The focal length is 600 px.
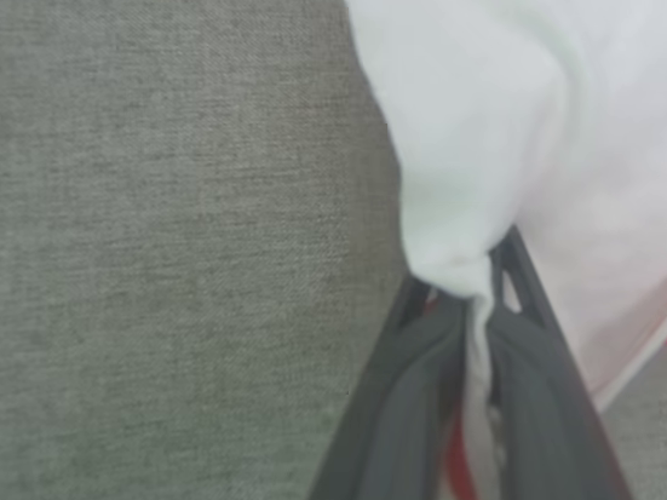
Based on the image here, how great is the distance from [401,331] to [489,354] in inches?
0.47

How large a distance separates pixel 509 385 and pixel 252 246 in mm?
100

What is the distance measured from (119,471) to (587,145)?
128 millimetres

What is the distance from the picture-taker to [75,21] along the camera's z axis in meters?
0.170

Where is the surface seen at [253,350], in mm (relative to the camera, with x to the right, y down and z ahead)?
(-18, 24, 159)

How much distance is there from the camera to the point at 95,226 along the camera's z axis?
16.2cm

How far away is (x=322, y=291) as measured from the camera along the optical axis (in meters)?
0.160

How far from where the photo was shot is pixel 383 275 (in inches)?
6.32

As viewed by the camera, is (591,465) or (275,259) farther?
(275,259)

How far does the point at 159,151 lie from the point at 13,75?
4.0 centimetres

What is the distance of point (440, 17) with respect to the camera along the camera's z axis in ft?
0.265

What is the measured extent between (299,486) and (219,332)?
4.2 centimetres

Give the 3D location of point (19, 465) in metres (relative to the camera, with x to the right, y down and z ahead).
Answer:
(-0.067, 0.047, 0.156)

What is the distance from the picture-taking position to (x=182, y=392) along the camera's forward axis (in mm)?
158

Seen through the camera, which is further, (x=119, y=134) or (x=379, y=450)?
(x=119, y=134)

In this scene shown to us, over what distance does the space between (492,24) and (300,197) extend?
0.089m

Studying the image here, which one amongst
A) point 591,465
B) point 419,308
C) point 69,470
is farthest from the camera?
point 69,470

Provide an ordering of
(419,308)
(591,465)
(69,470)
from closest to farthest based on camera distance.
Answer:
1. (591,465)
2. (419,308)
3. (69,470)

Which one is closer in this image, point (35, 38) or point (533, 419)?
point (533, 419)

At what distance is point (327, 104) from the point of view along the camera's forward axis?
6.53 inches

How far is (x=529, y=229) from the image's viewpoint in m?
0.097

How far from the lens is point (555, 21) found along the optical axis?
7.9 cm

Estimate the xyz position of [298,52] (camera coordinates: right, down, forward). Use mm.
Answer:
(-10, -54, 168)
